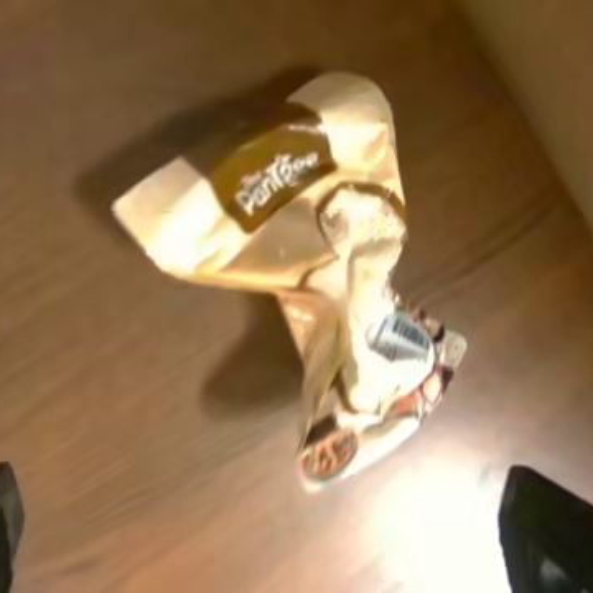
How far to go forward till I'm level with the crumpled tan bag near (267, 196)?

21.1 centimetres

